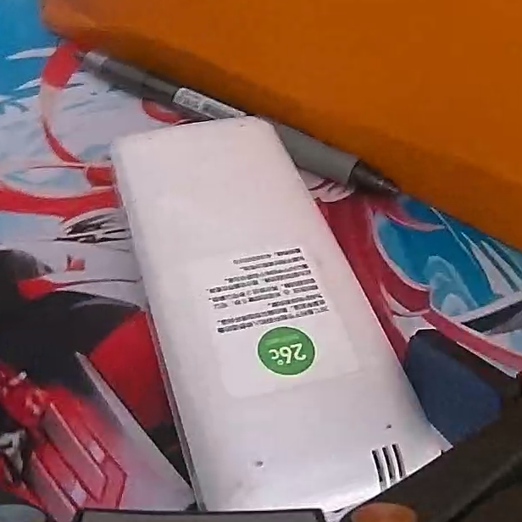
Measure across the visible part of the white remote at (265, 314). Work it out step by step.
Real size ≈ 5.2 cm
Endpoints: (157, 347), (361, 286)
Size in the image = √((361 - 157)² + (347 - 286)²) = 213 px
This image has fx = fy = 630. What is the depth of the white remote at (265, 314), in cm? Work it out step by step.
Distance from the camera = focal length × real size / size in the image = 630 × 5.2 / 213 = 15.4 cm
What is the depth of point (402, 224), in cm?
19.5
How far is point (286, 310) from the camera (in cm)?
14.6
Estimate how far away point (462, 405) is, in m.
0.099
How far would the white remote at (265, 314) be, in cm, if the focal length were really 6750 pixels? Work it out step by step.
Distance from the camera = focal length × real size / size in the image = 6750 × 5.2 / 213 = 164.8 cm
